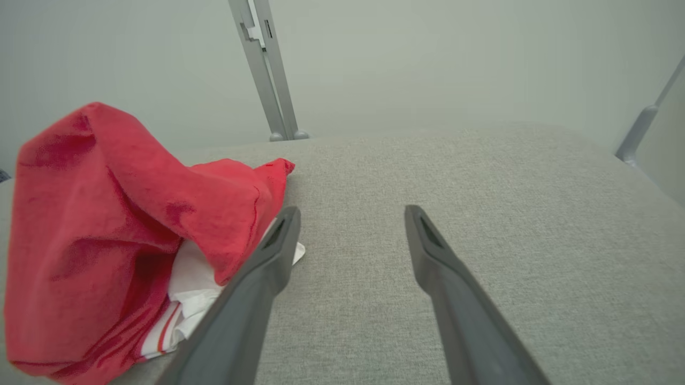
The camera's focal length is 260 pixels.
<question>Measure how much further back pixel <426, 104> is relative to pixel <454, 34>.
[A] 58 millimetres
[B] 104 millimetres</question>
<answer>[B] 104 millimetres</answer>
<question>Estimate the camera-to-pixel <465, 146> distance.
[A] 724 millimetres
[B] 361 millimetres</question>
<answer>[B] 361 millimetres</answer>
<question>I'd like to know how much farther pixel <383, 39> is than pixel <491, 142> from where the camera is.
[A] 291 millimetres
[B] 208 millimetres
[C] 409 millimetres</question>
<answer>[B] 208 millimetres</answer>
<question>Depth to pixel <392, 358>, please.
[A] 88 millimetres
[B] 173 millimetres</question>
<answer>[B] 173 millimetres</answer>
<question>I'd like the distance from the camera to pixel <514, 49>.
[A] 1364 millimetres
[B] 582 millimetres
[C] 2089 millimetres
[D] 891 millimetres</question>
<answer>[B] 582 millimetres</answer>
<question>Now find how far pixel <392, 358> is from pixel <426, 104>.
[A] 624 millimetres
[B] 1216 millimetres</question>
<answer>[A] 624 millimetres</answer>
